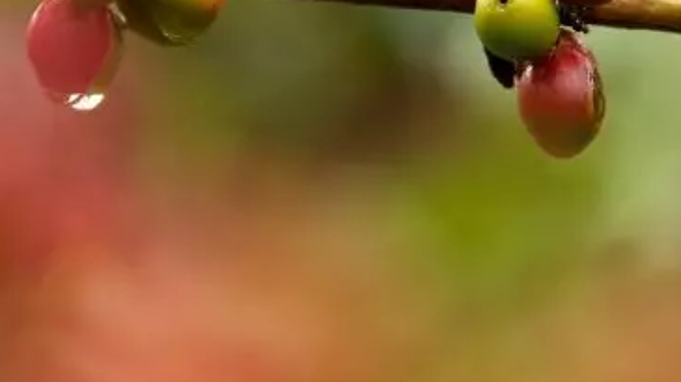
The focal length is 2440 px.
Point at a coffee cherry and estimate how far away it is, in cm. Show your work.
Pixel: (562, 97)
Edge pixels: (560, 157), (566, 30)
Apparent span = sqrt((566 - 560)^2 + (157 - 30)^2) = 127 px
Real span: about 1.6 cm
Distance from the camera = focal length * real span / apparent span = 2440 * 1.6 / 127 = 30.7 cm
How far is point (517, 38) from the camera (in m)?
0.30
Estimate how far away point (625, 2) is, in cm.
30.7
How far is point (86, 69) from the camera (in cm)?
30.5
